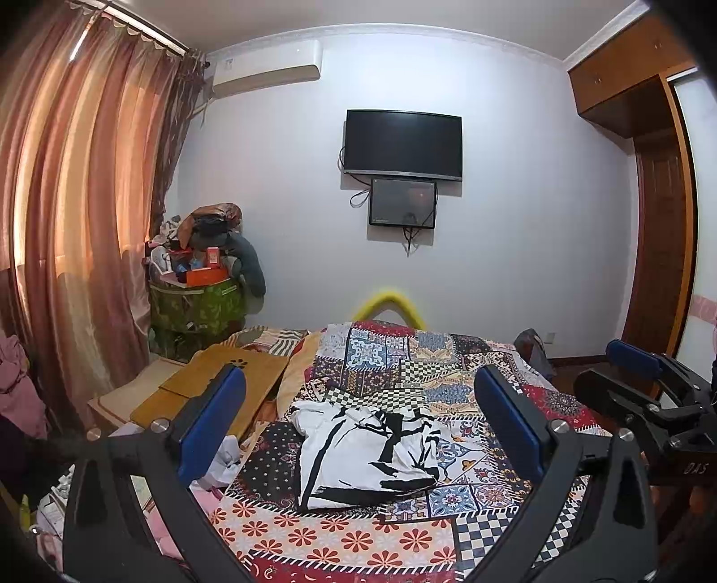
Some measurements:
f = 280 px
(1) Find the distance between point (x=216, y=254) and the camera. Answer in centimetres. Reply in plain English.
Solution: I'd say 149 centimeters.
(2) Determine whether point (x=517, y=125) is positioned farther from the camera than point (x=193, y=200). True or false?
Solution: False
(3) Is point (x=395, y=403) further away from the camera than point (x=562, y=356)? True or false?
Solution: False
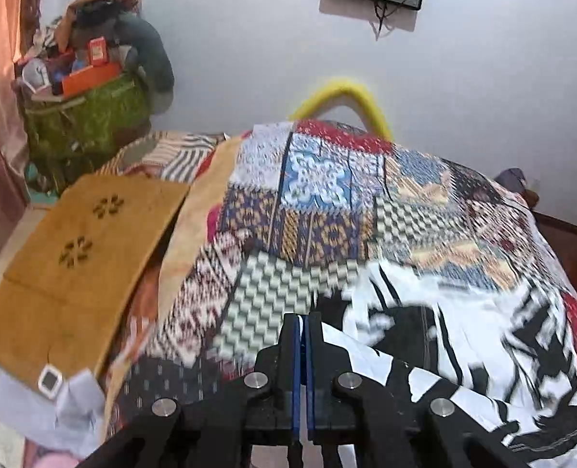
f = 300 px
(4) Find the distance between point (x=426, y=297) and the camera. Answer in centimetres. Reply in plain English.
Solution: I'd say 34 centimeters.
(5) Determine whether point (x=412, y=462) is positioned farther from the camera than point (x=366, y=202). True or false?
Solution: False
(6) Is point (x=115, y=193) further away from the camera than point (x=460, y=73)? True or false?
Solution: False
